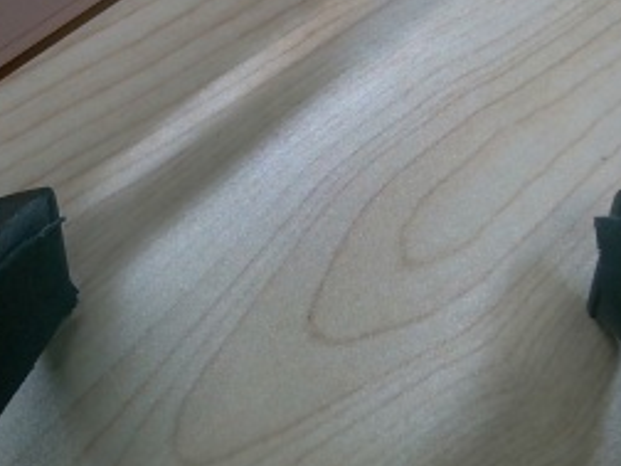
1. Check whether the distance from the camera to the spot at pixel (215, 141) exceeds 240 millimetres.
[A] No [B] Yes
[A] No
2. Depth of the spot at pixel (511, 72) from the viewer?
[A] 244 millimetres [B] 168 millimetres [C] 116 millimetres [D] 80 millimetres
[C] 116 millimetres
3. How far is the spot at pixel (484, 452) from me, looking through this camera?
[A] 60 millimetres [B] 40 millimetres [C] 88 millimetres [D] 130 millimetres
[C] 88 millimetres
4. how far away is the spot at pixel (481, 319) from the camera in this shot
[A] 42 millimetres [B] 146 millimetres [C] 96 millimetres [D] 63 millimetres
[C] 96 millimetres
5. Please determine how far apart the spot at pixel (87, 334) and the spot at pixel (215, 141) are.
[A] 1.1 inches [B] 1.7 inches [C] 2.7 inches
[B] 1.7 inches
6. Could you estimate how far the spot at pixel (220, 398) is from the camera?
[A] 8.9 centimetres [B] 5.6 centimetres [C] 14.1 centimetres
[A] 8.9 centimetres
